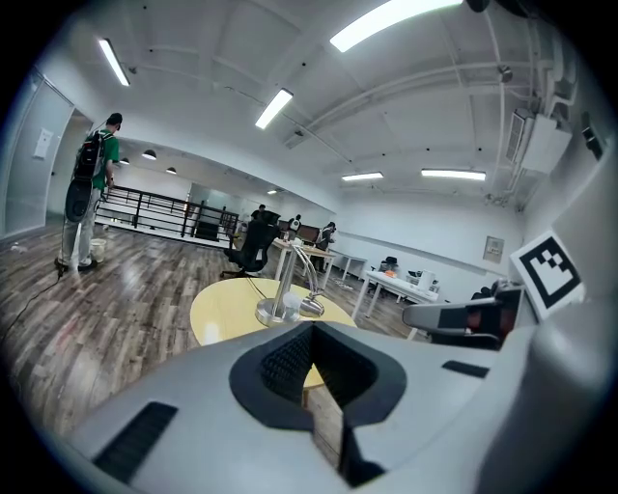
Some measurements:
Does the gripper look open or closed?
The gripper looks open, with a gap visible at its front.

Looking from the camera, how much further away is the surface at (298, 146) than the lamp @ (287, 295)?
~3.31 m

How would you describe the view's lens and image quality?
Fisheye distortion, dark corners, slightly soft detail

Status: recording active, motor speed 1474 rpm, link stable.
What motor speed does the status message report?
The reported motor speed is 1474 rpm.

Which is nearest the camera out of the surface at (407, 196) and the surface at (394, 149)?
the surface at (394, 149)

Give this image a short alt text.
Fisheye gripper view of a workshop-style room

